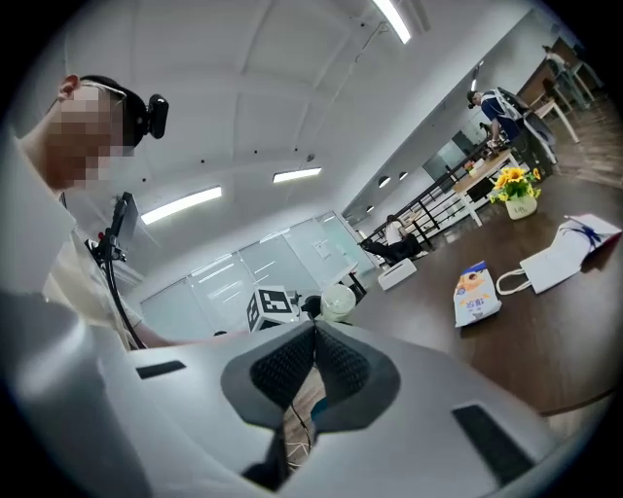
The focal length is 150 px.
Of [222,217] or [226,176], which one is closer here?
[226,176]

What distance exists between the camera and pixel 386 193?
5.742m

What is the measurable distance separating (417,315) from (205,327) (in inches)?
119.50

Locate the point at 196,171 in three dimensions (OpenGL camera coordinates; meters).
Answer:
(-2.228, 1.469, -2.116)

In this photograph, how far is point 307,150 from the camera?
137.93 inches

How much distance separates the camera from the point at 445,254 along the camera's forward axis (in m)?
0.613

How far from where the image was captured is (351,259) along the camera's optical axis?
4.209m

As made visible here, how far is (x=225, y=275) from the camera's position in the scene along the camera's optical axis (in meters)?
2.623

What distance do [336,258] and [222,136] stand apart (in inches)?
146.38

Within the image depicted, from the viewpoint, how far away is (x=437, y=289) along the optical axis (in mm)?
452

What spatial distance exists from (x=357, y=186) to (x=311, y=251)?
2319 millimetres

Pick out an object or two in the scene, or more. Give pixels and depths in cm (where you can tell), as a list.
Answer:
- bottle (338,302): 26.1 cm
- white paper bag (565,254)
- snack packet (478,294)

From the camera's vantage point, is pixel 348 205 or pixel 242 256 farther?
pixel 348 205

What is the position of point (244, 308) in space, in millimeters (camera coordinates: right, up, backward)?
(-1327, -1105, -2512)

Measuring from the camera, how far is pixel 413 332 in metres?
0.365

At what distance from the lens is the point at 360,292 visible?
347.8cm

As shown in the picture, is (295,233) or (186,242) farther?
(295,233)

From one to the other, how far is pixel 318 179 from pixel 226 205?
9.870ft
